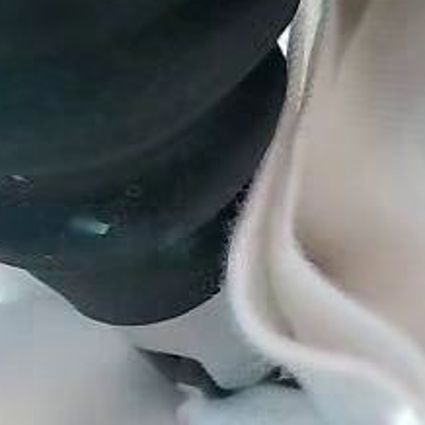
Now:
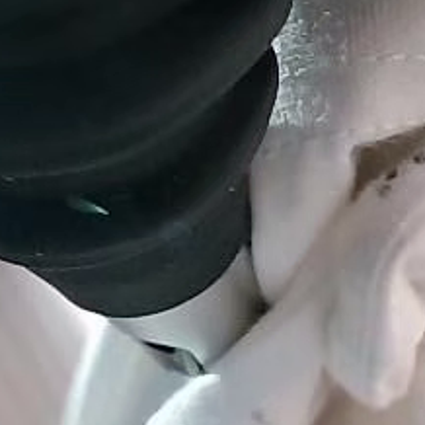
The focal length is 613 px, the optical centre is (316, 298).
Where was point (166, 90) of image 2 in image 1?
on the gripper
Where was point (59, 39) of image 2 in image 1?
on the gripper
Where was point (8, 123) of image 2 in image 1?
on the gripper
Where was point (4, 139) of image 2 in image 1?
on the gripper
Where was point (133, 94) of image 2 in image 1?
on the gripper
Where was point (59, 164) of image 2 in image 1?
on the gripper
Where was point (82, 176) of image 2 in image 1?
on the gripper
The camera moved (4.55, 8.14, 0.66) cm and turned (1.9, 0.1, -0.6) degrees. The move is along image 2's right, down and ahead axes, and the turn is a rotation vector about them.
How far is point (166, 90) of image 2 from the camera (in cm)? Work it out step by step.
Match in image 1: it moves with the camera, so can't triangulate
Estimated depth ≈ 6.2 cm
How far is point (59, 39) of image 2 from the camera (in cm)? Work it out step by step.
Match in image 1: it moves with the camera, so can't triangulate
Estimated depth ≈ 5.7 cm
